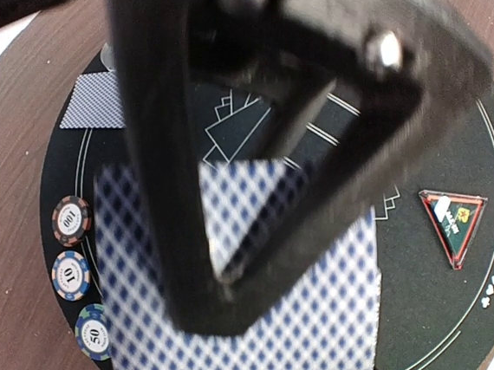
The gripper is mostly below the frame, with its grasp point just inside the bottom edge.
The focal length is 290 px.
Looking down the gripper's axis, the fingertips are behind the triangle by 11.9 cm.
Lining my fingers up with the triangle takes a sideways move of 16.4 cm to the right.
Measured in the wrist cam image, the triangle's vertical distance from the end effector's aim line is 0.5 cm up.
